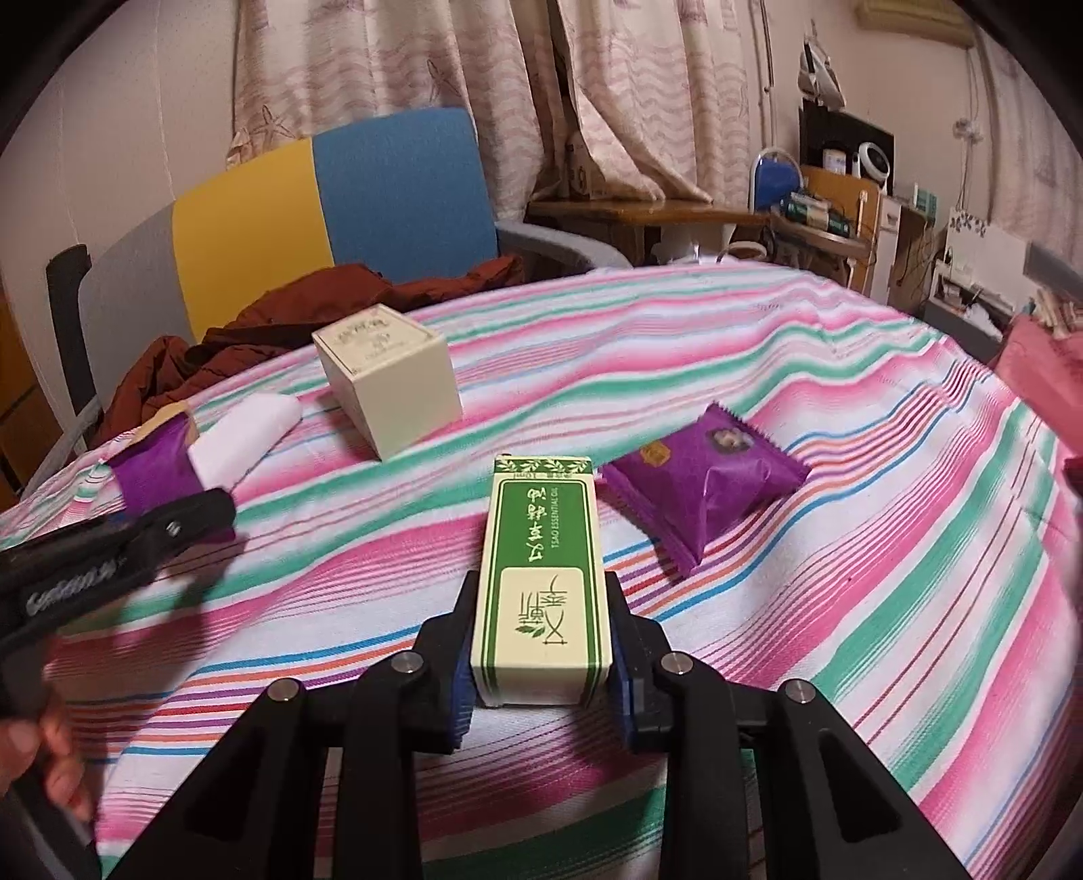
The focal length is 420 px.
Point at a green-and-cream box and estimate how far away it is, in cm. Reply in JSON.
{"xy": [541, 575], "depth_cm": 9.9}
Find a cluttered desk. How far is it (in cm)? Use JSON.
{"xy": [812, 216], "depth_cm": 104.6}
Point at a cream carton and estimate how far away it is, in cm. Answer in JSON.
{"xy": [389, 376], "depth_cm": 18.1}
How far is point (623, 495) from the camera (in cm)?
15.7
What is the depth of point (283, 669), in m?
0.113
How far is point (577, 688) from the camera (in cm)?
8.9
